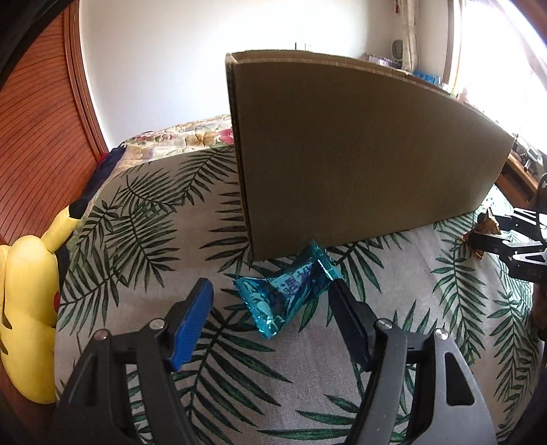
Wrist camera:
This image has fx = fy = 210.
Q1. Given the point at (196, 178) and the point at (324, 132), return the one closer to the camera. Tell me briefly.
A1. The point at (324, 132), by the look of it.

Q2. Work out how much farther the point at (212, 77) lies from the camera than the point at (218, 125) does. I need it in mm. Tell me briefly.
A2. Roughly 440 mm.

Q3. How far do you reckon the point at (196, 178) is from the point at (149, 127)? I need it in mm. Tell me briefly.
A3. Somewhere around 1860 mm.

